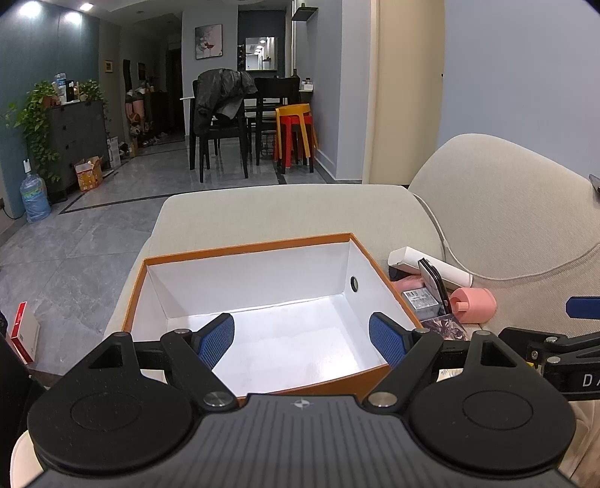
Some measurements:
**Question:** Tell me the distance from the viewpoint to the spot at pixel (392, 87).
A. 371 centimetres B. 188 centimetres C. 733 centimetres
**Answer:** B.

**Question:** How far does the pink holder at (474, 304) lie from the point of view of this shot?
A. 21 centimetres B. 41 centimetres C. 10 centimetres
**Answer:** B.

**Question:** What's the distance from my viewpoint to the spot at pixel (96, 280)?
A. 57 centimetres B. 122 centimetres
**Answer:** B.

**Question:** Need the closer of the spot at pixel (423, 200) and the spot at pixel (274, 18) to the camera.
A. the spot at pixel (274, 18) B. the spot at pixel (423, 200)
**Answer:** B.

